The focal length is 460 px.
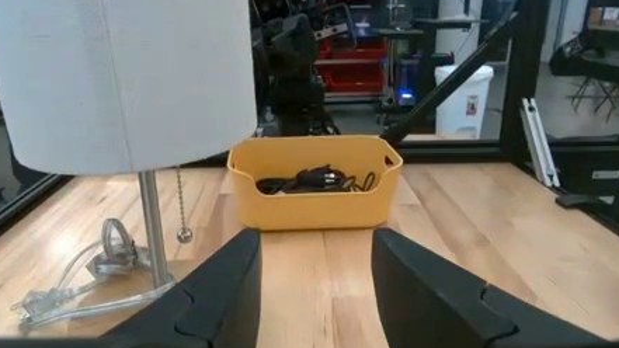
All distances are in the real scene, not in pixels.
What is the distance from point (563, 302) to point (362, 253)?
7.42 inches

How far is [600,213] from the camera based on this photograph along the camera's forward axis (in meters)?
0.589

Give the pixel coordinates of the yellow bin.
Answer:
(315,184)

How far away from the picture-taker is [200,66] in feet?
0.784

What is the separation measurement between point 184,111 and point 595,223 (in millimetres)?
538

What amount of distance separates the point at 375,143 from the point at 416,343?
21.80 inches

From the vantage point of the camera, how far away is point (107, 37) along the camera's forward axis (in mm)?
211

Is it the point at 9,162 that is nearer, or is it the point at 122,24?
the point at 122,24

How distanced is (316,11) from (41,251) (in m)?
0.438

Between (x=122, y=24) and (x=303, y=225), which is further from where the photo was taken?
(x=303, y=225)

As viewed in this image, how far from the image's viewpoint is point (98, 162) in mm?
234

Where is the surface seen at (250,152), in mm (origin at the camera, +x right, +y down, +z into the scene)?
(-83, -30, 631)

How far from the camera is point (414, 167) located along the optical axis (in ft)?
2.518

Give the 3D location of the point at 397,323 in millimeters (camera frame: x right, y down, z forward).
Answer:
(17, 29, 90)

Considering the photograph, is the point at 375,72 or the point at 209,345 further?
the point at 375,72

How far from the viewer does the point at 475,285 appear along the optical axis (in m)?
0.077

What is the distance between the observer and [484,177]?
72.5 centimetres

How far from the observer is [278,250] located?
50.1 centimetres
